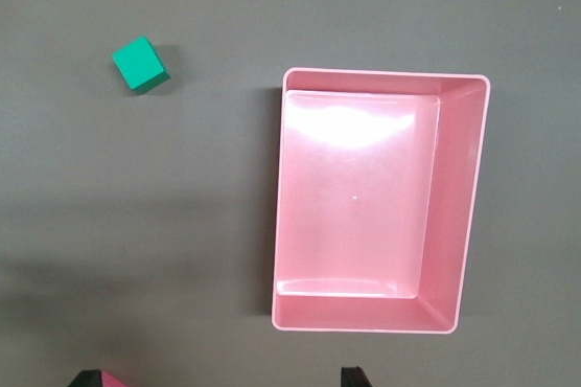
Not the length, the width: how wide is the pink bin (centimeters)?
25.5cm
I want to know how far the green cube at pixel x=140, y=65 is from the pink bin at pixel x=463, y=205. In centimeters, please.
44.3cm
